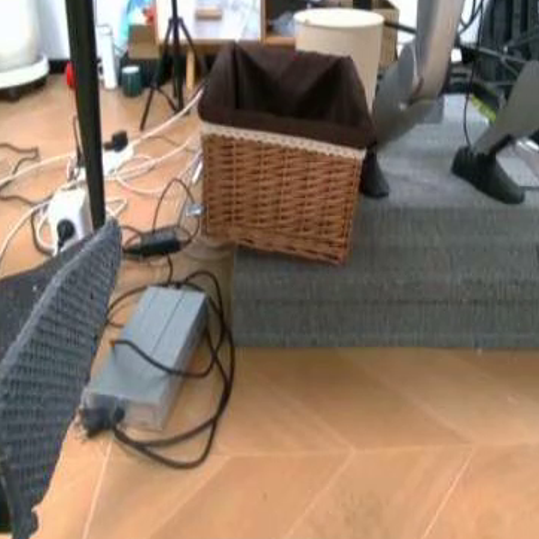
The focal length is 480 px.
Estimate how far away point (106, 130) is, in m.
1.876
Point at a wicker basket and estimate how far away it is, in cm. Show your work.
Position in the image: (279, 191)
Edge pixels: (204, 181), (355, 206)
Size in the image = sqrt((355 - 204)**2 + (206 - 181)**2) = 153 px
Actual size ~ 28.7 cm
Distance = focal length * actual size / size in the image = 480 * 28.7 / 153 = 90.0 cm
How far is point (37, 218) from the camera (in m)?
1.350
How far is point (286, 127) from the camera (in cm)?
85.6
